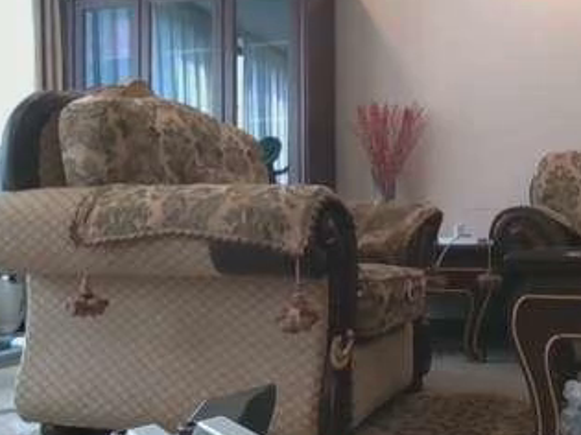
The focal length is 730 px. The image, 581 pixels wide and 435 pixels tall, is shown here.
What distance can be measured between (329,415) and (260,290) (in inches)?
13.41

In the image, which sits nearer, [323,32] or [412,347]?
[412,347]

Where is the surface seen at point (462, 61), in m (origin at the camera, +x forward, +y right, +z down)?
(3.905, 0.937, -0.856)

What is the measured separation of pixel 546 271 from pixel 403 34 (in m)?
2.67

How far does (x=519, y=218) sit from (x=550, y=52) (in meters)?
1.30

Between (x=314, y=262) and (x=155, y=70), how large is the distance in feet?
9.21

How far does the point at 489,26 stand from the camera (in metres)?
3.85

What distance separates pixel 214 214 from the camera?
1.68m

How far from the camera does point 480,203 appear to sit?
383.1 centimetres

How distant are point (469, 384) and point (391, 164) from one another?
1.59 metres

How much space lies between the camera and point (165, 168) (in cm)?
215.8

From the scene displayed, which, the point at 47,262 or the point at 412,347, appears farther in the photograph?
the point at 412,347

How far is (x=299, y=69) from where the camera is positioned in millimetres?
3845

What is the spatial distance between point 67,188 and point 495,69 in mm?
2611

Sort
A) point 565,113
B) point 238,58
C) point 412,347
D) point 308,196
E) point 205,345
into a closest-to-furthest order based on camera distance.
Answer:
point 308,196, point 205,345, point 412,347, point 565,113, point 238,58

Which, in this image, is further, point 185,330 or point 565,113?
point 565,113

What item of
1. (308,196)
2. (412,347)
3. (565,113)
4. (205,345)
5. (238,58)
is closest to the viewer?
(308,196)

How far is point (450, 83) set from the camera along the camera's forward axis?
3.93 metres

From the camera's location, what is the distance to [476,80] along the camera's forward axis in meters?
3.87

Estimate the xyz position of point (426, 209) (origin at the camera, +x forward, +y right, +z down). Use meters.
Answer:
(2.418, 0.460, -0.029)

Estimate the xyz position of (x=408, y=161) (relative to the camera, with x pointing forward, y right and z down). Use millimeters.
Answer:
(4010, 658, -314)

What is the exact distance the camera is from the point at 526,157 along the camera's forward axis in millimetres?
3741

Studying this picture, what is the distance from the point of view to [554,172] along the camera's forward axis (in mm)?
3402
